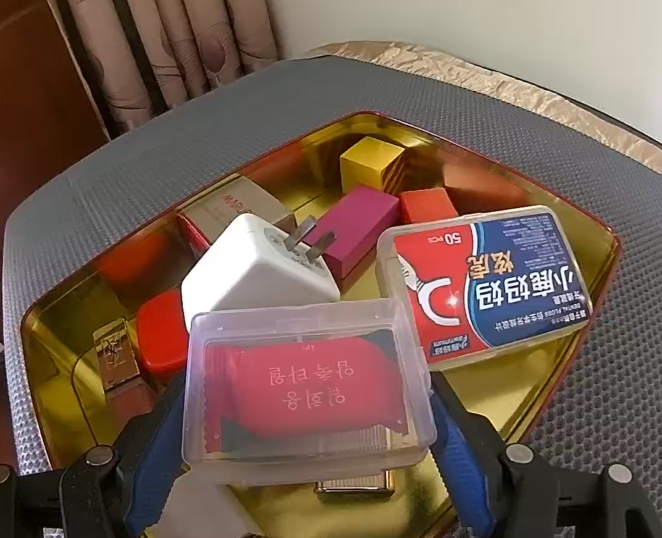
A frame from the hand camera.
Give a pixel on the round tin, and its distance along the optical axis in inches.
No round tin in view, so I can't say.
Tell me the distance between the point at (60, 233) and the crowded gold-lined tin @ (525, 381). Answer in inches. Tell me briefly.
About 14.4in apart.
How far is the point at (251, 172) away from the point at (457, 203)? Answer in inches. Tell me briefly.
approx 4.9in
Please tell me the depth of the point at (79, 122) as seen from the camera. Answer in inches. Tell me briefly.
I'd say 24.0in.
